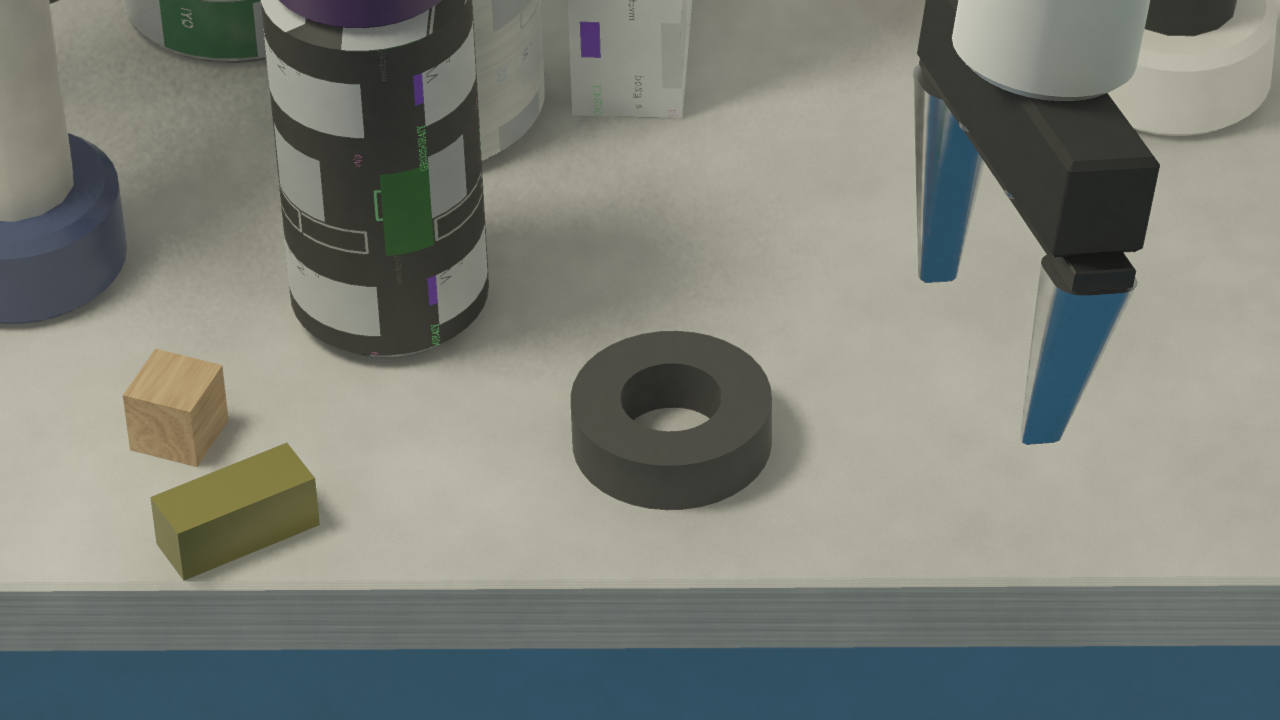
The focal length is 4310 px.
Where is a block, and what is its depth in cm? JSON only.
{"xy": [235, 511], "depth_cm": 132.2}
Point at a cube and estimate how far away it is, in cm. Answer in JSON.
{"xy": [175, 407], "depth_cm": 135.2}
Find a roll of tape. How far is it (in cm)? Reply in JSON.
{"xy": [671, 456], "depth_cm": 133.7}
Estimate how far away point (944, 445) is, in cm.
136.6
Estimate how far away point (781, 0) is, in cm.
154.4
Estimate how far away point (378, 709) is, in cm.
242.5
